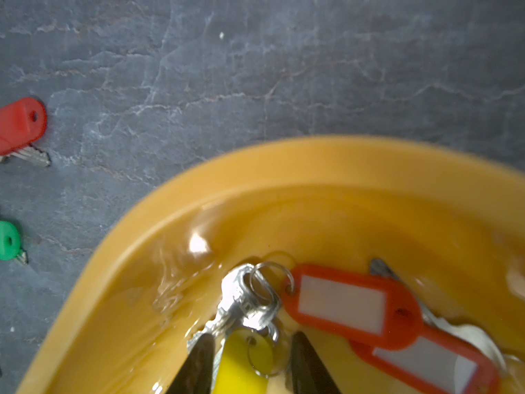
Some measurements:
The red-tagged key at (363, 308) lies roughly 4.4 centimetres from the fingertips.
The TCP must translate sideways to align with the labelled red tag at (16, 124), by 13.2 centimetres to the left.
The approach depth from the fingertips to the labelled red tag at (16, 124) is about 6.9 centimetres.
